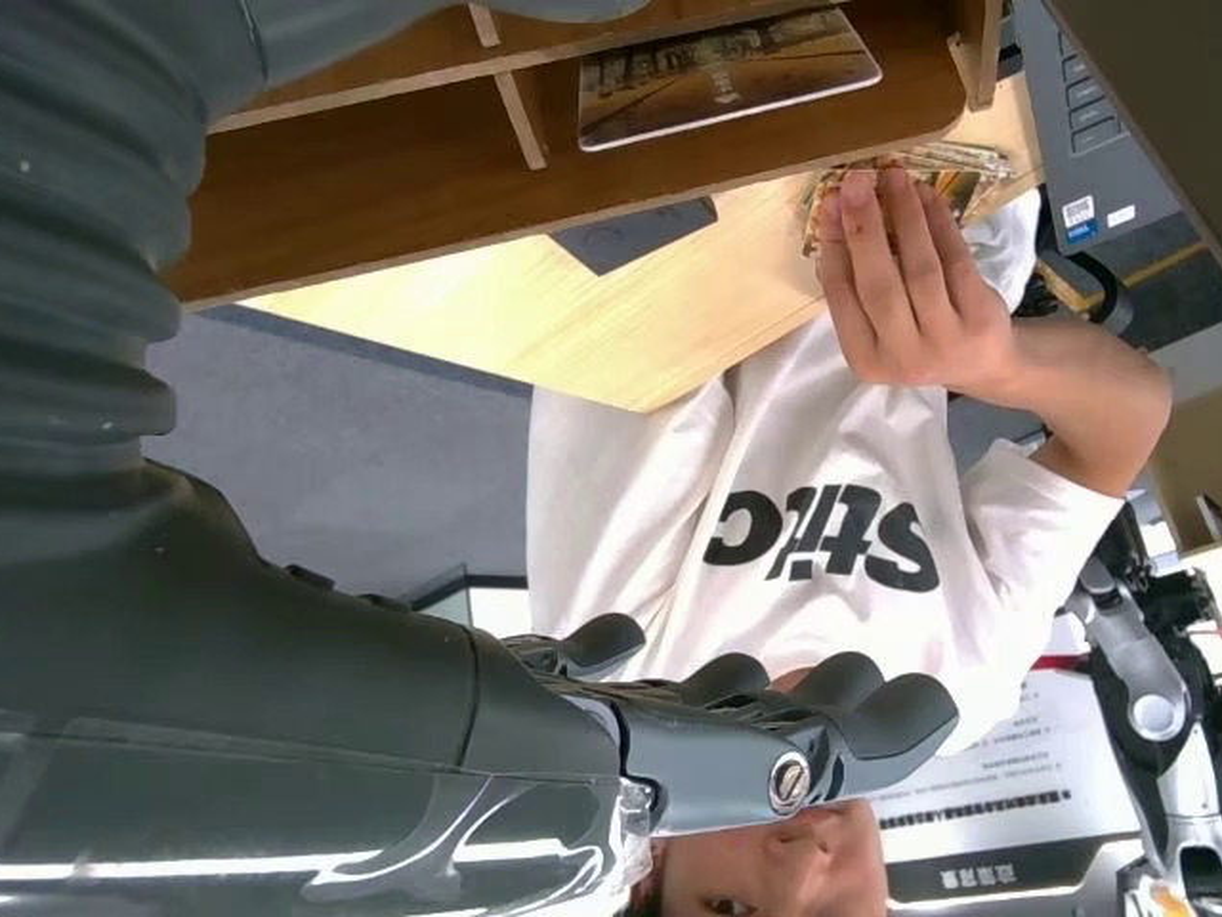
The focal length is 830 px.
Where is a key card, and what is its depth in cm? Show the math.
Position in the image: (728, 79)
Opposite edges: (580, 106), (863, 42)
Apparent size = sqrt((863 - 580)^2 + (106 - 42)^2) = 290 px
Physical size ≈ 5.6 cm
Distance = focal length * physical size / apparent size = 830 * 5.6 / 290 = 16.0 cm
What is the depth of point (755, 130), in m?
0.19
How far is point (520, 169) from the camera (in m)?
0.20
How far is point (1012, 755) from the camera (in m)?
6.54
